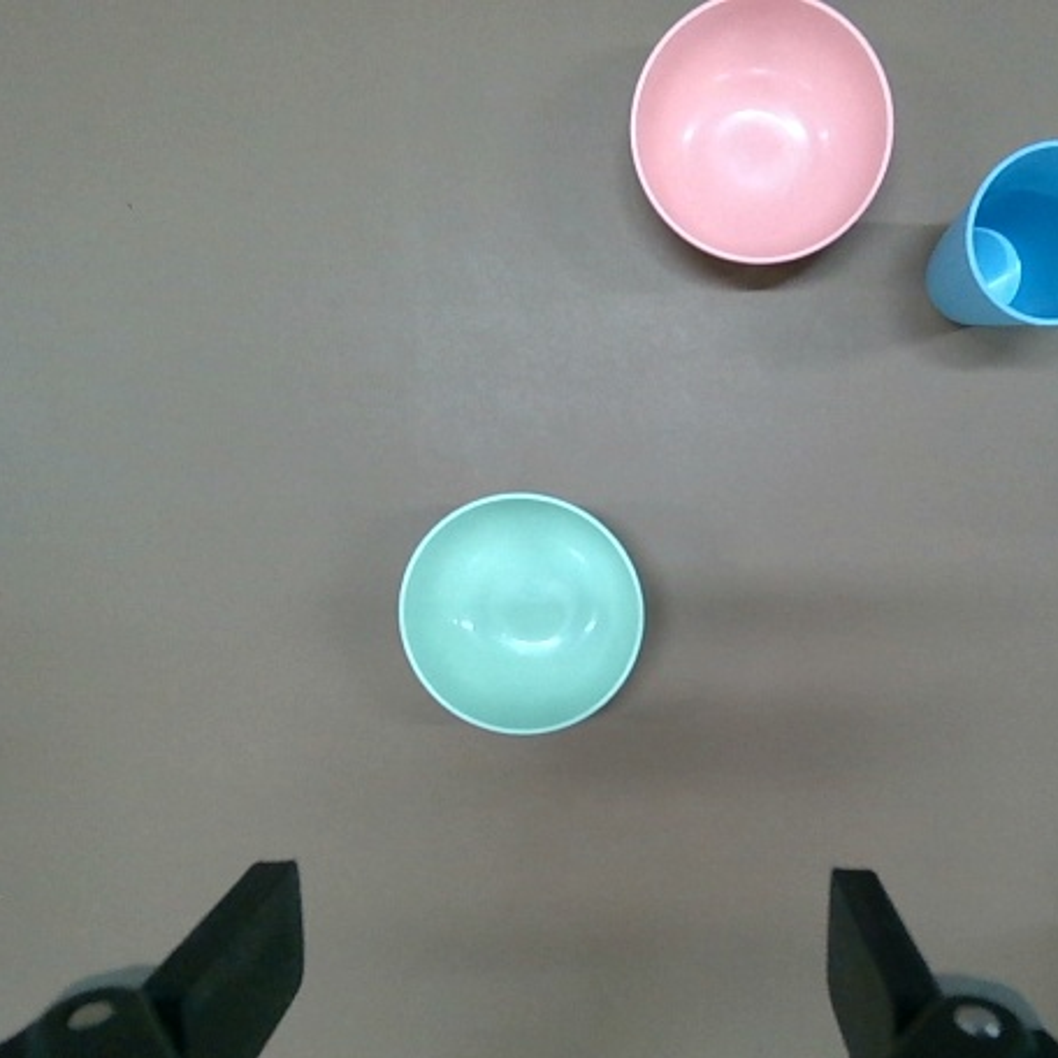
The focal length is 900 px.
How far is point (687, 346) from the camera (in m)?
0.530
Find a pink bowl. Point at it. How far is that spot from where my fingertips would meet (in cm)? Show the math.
Where the fingertips would meet: at (573, 887), depth ≈ 16.4 cm
Pink bowl: at (762, 114), depth ≈ 49.5 cm
Ahead = object depth − fingertip depth = 49.5 − 16.4 = 33.1 cm
Right of the fingertips ≈ 8.3 cm
Down from the fingertips ≈ -30.7 cm
Total distance = √(ahead² + right² + down²) = √(33.1² + 8.3² + (-30.7)²) = 45.9 cm
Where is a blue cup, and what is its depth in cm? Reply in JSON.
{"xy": [1040, 249], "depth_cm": 49.1}
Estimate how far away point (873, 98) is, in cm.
46.3
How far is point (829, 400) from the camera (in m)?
0.533
